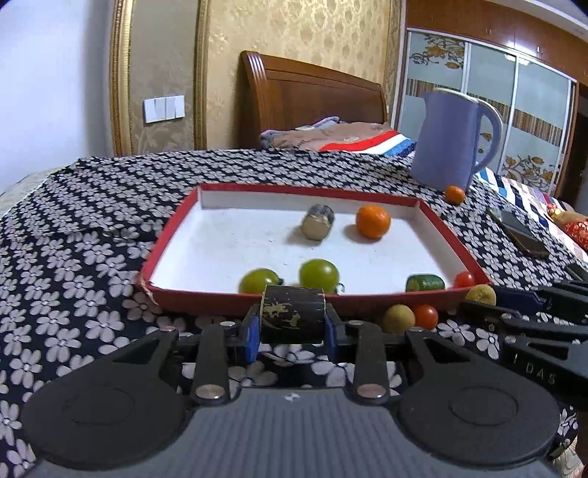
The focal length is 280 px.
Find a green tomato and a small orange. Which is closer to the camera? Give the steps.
Green tomato: pixel (317, 273), depth ~ 22.8 cm
Small orange: pixel (372, 220), depth ~ 31.6 cm
Comparison: 22.8 < 31.6
Closer to the camera: green tomato
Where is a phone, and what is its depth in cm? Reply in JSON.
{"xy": [513, 228], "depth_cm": 40.0}
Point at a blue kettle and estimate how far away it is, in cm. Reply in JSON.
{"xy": [445, 152], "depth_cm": 51.6}
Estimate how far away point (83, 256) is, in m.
0.255
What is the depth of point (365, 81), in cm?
204.6
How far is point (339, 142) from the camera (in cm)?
124.5
